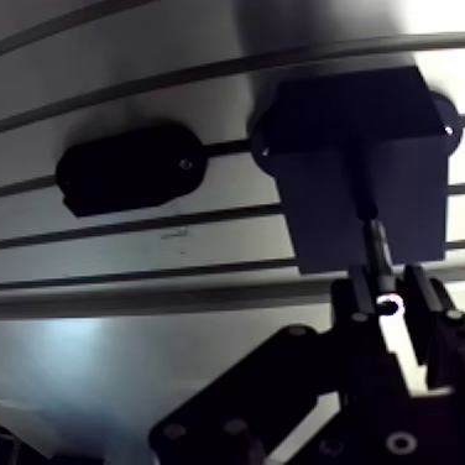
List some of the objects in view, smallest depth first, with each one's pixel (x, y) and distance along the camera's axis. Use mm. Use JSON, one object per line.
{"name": "black plastic part", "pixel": [341, 152], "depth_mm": 191}
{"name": "black plastic part", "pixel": [155, 166], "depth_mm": 266}

